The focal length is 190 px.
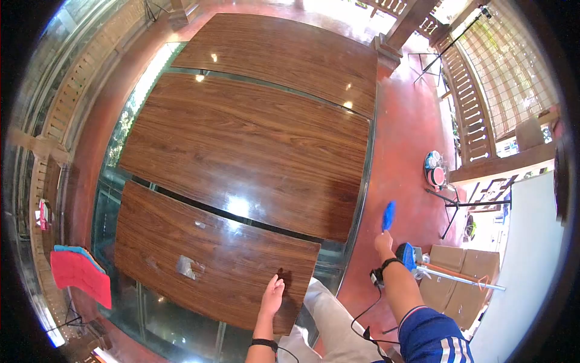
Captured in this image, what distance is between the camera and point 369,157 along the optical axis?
1168mm

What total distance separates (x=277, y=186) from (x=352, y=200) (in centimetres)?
32.7

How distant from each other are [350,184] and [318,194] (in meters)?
0.15

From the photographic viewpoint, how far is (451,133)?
4.220ft

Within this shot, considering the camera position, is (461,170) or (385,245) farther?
(461,170)

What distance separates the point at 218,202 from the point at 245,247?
0.688 ft

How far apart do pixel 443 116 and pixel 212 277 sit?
226.3 centimetres

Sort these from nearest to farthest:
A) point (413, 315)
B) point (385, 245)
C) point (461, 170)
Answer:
1. point (413, 315)
2. point (385, 245)
3. point (461, 170)

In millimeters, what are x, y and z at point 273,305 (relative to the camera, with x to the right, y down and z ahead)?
(-36, 374, 463)

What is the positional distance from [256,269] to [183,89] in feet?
2.94

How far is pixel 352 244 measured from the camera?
112.3 centimetres

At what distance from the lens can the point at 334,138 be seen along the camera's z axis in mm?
779

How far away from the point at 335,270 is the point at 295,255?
0.57 meters

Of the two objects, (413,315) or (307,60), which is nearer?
(413,315)

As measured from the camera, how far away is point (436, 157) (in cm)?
113.3

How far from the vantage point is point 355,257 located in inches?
44.20

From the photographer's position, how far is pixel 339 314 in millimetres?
523

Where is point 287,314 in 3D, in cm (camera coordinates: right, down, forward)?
(0.8, 59.5, 66.3)

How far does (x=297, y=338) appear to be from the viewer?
707mm

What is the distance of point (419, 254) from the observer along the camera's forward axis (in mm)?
1044

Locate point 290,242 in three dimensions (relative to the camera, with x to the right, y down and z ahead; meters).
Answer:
(0.019, 0.240, 0.691)

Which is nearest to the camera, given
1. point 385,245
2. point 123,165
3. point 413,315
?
point 413,315

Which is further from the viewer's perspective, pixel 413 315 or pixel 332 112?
pixel 332 112
